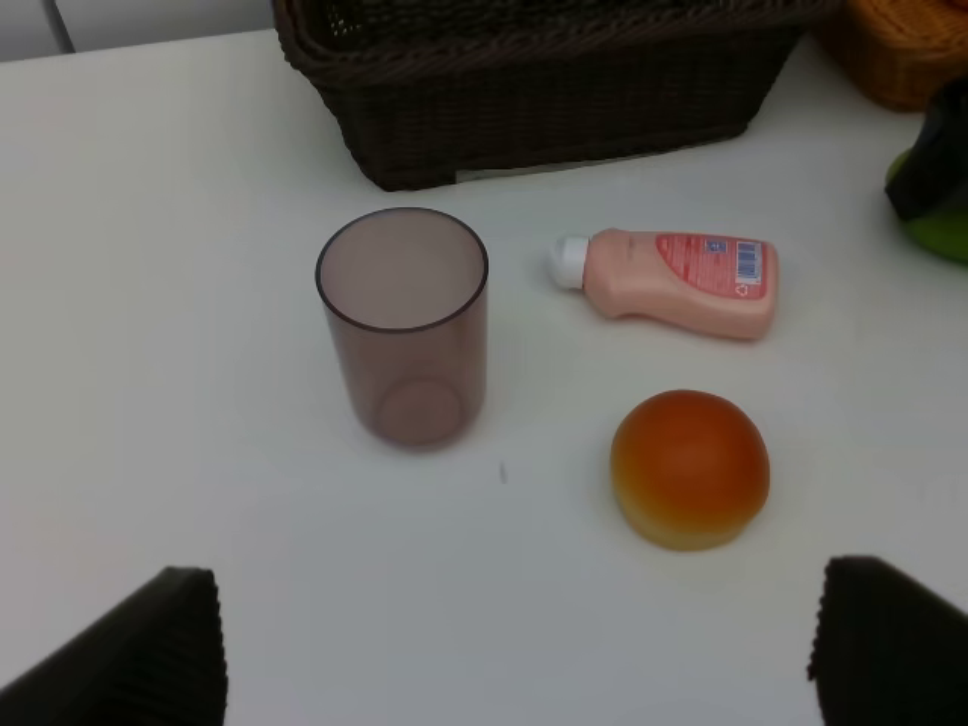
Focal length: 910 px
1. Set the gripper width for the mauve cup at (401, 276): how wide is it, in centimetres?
Something like 6.4 centimetres.
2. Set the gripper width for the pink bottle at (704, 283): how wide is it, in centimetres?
Something like 4.2 centimetres.
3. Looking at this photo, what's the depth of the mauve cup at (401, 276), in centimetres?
It's 39.0 centimetres away.
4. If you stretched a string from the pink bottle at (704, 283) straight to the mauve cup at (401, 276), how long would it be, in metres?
Straight line: 0.153 metres.
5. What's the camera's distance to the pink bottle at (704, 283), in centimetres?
It's roughly 44.8 centimetres from the lens.
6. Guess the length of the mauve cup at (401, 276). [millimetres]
106 millimetres, roughly.
